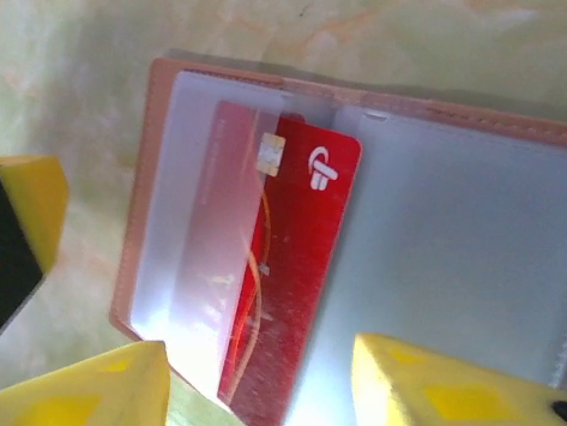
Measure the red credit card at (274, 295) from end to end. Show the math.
Actual size ~ 8.4 cm
Edges: (243, 421), (317, 128)
Size in the image = sqrt((317 - 243)**2 + (421 - 128)**2) = 302 px
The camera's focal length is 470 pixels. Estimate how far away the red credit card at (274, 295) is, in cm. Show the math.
Distance = focal length * actual size / size in the image = 470 * 8.4 / 302 = 13.1 cm
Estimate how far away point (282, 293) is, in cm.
12.8
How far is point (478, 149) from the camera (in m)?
0.100
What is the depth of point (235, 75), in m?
0.154
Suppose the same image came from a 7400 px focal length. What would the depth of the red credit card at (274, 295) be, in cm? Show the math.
Distance = focal length * actual size / size in the image = 7400 * 8.4 / 302 = 205.8 cm
